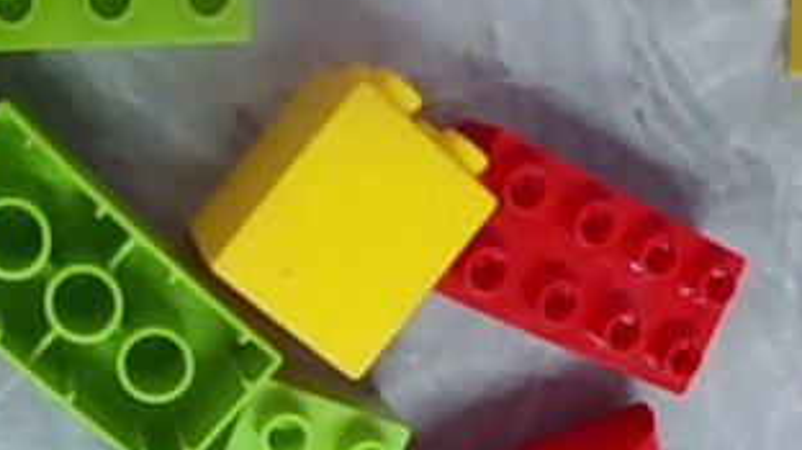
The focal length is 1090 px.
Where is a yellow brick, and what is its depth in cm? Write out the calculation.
Position in the image: (340, 217)
Opposite edges: (264, 313), (419, 121)
Apparent size = sqrt((419 - 264)**2 + (313 - 121)**2) = 247 px
Real size ~ 3.9 cm
Depth = focal length * real size / apparent size = 1090 * 3.9 / 247 = 17.2 cm
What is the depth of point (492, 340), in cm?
21.7
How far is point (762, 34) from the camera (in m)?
0.239
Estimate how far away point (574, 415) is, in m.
0.226
